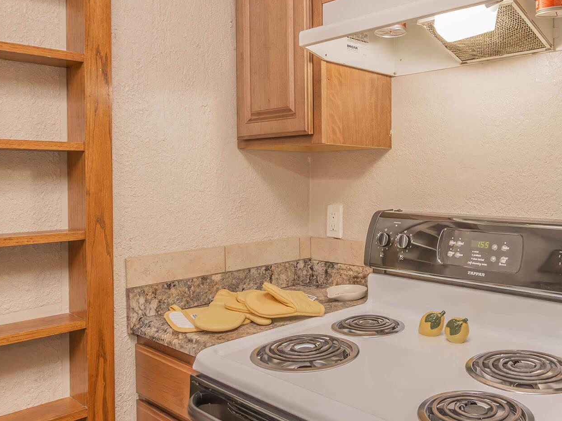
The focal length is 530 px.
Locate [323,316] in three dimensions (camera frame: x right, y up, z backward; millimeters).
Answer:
(129, -308, -1546)

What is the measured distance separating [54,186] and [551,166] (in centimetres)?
138

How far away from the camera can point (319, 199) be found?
2.05 meters

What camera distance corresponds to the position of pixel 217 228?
6.09ft

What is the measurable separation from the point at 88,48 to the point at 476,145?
1120mm

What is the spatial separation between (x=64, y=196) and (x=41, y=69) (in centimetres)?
36

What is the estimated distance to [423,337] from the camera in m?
1.33

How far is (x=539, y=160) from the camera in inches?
53.1

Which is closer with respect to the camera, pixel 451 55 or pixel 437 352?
pixel 437 352

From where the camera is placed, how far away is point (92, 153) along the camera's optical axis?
1530mm

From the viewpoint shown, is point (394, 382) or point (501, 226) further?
point (501, 226)

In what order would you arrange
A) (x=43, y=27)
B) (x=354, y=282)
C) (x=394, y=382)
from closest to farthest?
(x=394, y=382) → (x=43, y=27) → (x=354, y=282)

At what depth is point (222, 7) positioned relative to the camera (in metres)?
1.83

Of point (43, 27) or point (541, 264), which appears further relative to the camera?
point (43, 27)

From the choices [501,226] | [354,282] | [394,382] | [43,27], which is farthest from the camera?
[354,282]

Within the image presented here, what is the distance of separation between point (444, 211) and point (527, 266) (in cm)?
41

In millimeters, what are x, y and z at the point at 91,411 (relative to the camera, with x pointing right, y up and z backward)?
(-503, -547, -1559)

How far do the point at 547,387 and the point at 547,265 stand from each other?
1.13 ft

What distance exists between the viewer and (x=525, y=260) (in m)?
1.24

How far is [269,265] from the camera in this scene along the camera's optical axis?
197 cm

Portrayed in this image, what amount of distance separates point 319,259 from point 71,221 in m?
0.86

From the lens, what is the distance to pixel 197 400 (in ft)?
4.19

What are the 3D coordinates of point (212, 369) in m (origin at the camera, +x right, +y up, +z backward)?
(-0.15, -0.36, -1.26)
